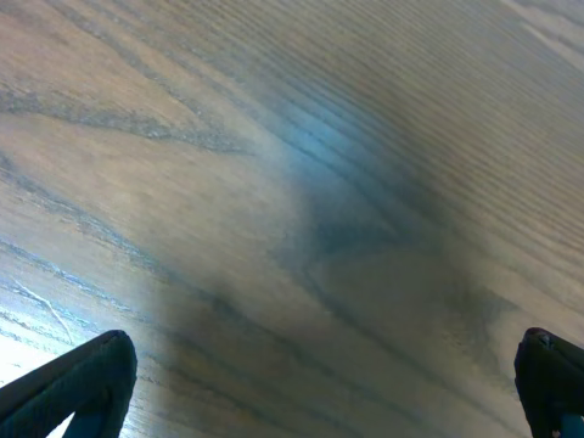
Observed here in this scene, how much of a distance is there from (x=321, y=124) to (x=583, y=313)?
0.181 meters

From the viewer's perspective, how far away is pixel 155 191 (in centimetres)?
16.5

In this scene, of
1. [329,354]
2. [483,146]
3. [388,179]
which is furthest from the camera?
[483,146]

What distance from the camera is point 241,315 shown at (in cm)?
16.3

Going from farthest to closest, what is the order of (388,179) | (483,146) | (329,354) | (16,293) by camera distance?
(483,146), (388,179), (329,354), (16,293)

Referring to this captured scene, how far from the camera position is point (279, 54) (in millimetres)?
195

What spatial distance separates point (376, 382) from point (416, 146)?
11.9 centimetres

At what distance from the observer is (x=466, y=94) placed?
22.2 cm

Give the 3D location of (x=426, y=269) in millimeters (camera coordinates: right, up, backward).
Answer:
(66, -25, -190)

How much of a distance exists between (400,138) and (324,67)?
0.054 m

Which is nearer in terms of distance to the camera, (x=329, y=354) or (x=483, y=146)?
(x=329, y=354)

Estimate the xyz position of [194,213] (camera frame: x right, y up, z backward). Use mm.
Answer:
(-40, 2, -167)

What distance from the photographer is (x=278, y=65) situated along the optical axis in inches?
7.60

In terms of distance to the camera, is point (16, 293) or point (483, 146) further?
point (483, 146)

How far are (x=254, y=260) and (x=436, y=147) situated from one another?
0.379 feet

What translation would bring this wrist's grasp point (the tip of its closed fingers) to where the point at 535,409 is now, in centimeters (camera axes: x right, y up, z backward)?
(4.6, -0.7, 1.3)

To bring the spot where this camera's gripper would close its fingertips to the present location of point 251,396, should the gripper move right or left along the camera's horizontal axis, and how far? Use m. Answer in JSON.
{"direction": "left", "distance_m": 0.023}

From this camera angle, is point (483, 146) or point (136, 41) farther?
point (483, 146)

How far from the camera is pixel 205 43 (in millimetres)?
185

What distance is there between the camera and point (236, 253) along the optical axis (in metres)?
0.168

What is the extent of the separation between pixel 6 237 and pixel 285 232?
103 mm

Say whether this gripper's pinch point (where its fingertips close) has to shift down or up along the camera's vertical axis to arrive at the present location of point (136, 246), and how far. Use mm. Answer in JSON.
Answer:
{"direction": "up", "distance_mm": 24}

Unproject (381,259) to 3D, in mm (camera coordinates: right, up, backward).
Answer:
(43, -19, -185)

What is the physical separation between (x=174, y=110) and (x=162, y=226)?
5.2 centimetres

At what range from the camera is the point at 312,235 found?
0.179 meters

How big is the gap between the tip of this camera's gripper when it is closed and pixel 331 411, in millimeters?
84

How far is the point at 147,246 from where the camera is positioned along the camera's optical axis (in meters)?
0.160
